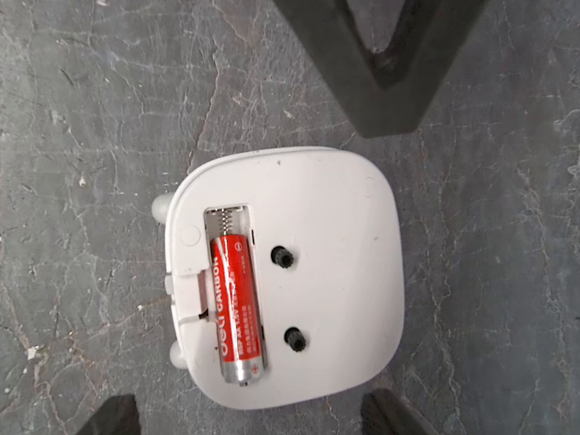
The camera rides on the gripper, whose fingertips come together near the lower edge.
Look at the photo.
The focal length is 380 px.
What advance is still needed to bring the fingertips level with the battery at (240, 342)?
That'd be 4 centimeters.

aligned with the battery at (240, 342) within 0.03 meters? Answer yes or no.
yes

